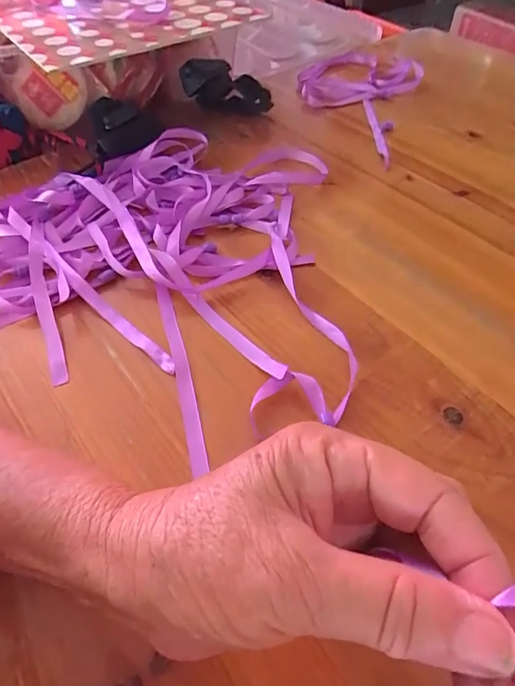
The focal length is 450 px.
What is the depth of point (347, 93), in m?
0.524
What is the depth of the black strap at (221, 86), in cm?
51.4
